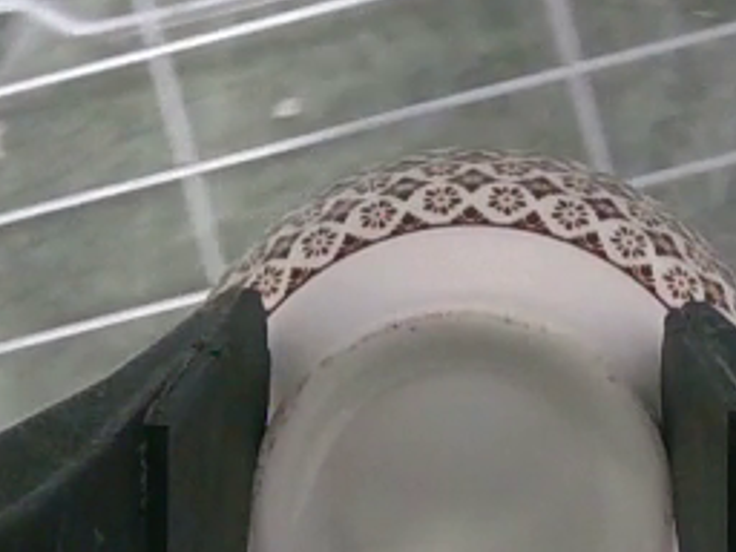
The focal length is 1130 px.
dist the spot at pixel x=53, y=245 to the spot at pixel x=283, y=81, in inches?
2.8
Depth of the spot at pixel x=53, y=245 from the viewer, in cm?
29.9
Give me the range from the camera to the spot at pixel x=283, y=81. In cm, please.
28.8
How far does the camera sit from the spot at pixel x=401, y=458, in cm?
14.3
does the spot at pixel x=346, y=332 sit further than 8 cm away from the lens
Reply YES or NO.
YES
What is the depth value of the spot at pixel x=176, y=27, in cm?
29.0
